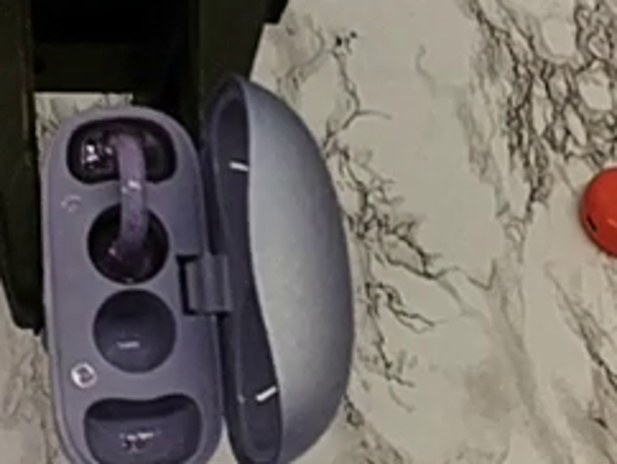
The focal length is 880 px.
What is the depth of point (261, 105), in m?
0.133
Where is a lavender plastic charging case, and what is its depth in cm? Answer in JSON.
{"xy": [230, 330], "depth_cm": 13.5}
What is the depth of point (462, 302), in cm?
40.1
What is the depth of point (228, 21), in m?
0.164
